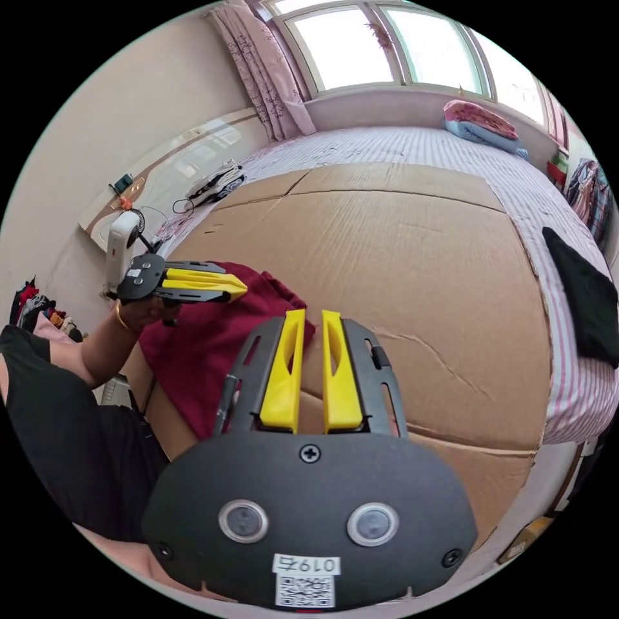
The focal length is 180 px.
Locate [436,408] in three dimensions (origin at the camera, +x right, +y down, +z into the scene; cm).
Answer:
(21.3, 14.7, 22.9)

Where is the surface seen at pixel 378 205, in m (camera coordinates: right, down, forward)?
(0.247, -0.391, 0.522)

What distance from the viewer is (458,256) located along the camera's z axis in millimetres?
339

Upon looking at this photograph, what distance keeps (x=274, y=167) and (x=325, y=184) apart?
1.062 metres

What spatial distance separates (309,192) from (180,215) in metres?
1.692

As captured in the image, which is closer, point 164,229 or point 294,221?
point 294,221

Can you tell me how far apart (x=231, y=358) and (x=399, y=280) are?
0.412 meters

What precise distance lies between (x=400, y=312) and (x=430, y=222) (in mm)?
340

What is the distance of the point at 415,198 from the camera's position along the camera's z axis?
495mm

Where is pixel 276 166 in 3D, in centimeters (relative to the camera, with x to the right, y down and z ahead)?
(-28.7, -143.2, 132.8)

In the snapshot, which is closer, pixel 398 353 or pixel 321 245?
pixel 398 353

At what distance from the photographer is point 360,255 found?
0.431 m

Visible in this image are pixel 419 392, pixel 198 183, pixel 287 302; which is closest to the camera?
pixel 419 392

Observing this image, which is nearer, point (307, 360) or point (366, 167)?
point (307, 360)

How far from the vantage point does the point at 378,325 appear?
0.331 metres

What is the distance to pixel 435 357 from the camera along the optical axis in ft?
0.876

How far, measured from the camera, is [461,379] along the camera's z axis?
0.763ft

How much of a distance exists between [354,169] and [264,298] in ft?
2.839

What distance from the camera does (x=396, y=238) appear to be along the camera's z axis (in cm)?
42.3

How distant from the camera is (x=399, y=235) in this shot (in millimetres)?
426

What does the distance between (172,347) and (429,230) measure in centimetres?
85.1

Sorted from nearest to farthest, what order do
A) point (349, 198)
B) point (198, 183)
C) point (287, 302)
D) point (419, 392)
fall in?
point (419, 392)
point (287, 302)
point (349, 198)
point (198, 183)

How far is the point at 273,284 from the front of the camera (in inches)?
17.19
